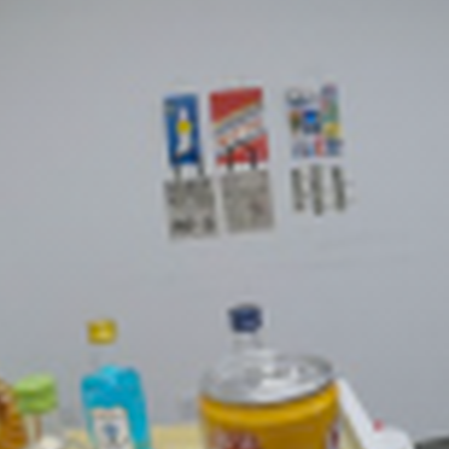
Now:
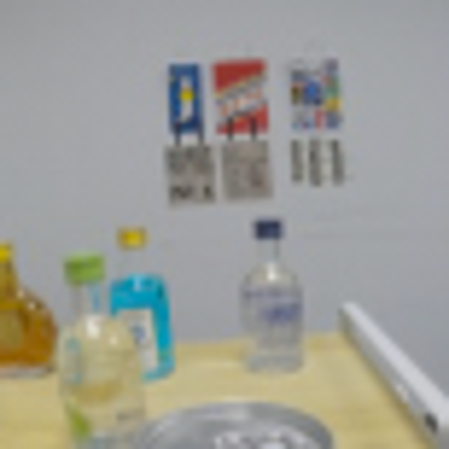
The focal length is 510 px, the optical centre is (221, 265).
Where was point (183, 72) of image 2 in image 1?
[180, 104]
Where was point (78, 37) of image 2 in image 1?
[73, 72]
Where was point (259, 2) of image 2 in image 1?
[253, 29]
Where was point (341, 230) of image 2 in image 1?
[345, 257]
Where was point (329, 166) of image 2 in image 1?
[331, 193]
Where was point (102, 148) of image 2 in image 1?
[100, 184]
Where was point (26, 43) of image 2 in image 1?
[20, 79]
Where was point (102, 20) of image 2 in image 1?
[95, 53]
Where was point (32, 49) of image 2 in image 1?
[26, 85]
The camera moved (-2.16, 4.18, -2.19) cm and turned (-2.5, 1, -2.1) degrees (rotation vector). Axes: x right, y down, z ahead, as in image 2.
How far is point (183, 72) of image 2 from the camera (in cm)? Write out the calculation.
Same point in image 1: (180, 104)
Lens distortion: too large to triangulate
Depth by eye: about 192.5 cm
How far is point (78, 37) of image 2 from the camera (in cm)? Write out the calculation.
Same point in image 1: (73, 72)
Lens distortion: too large to triangulate
Depth by eye: about 189.9 cm
